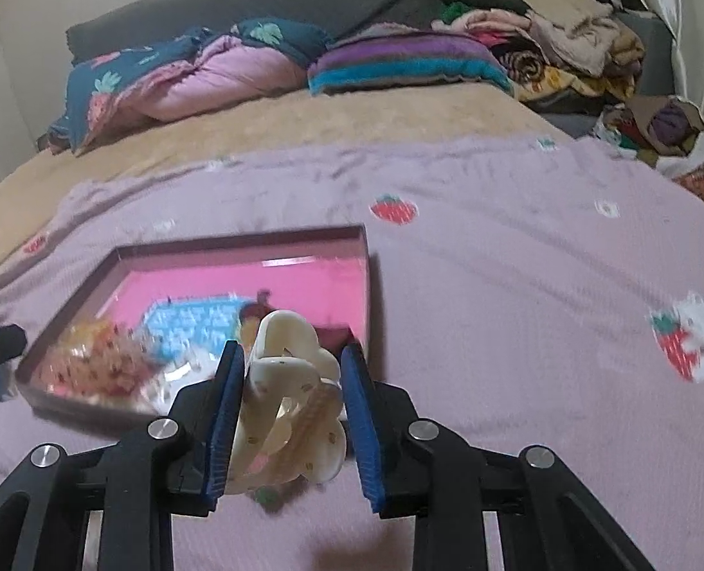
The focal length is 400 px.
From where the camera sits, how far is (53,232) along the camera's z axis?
509mm

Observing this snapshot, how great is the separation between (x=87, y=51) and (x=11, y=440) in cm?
235.9

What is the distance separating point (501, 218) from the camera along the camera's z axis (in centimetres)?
42.4

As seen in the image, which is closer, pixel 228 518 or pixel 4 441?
pixel 228 518

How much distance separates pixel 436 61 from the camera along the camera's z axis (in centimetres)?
102.5

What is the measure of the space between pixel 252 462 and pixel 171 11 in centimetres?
229.7

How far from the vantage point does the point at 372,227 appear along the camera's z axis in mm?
440

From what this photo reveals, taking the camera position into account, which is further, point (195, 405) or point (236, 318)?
point (236, 318)

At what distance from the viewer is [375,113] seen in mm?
871

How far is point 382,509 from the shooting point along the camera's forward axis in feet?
0.240

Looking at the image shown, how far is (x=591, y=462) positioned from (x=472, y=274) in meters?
0.203

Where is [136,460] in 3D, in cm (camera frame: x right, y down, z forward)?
(-4.3, 3.7, 6.7)

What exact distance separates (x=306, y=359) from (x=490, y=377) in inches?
7.36

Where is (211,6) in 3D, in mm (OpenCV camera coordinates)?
(-682, -1462, 1584)

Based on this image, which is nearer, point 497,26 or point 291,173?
point 291,173

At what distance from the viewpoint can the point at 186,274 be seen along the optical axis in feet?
1.367

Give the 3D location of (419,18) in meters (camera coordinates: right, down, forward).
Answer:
(0.392, -1.318, 1.638)

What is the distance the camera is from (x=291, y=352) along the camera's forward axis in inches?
4.90

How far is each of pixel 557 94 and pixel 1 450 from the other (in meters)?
1.835

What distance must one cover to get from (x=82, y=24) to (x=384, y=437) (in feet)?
8.782

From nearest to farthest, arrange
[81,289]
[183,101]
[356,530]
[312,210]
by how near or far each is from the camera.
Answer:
[356,530]
[81,289]
[312,210]
[183,101]

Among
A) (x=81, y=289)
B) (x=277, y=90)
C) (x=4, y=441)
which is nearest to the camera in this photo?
(x=4, y=441)

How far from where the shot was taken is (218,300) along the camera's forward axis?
370mm
